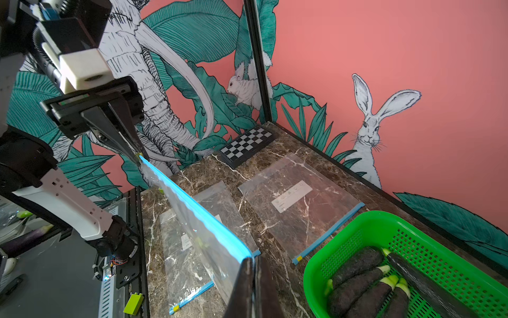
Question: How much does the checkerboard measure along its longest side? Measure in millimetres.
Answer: approx. 240 millimeters

